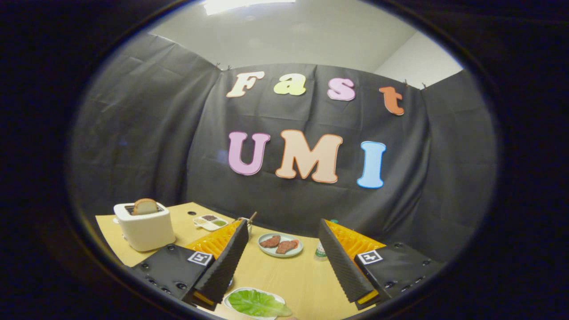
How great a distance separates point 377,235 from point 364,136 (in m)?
0.691

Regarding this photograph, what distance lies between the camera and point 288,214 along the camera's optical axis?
0.812m

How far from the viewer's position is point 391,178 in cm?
68.0

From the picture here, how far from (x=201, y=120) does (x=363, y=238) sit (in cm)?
126.8

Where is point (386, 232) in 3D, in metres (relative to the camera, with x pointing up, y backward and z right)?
(-0.476, -0.656, 0.611)

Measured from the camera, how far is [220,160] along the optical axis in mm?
916

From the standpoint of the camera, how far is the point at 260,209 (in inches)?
33.44

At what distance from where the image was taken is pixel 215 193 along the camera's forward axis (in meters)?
0.913

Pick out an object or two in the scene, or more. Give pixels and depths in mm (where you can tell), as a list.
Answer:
- small white divided dish (209,221): 642 mm
- white tray (230,301)
- pale green plate (262,243): 553 mm
- white toaster (147,231)
- green bottle (320,250)
- wooden table (289,277)

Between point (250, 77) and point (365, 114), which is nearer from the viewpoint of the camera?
point (365, 114)

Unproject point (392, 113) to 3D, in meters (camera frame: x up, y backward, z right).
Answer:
(0.383, -0.695, 0.661)

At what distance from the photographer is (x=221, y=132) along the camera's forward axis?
0.919 meters

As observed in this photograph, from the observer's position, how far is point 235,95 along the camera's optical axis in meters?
0.924

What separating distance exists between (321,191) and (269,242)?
1.339 feet

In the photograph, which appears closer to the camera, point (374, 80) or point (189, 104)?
point (374, 80)

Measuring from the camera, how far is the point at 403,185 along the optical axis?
649 millimetres

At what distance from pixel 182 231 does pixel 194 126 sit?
0.903 meters
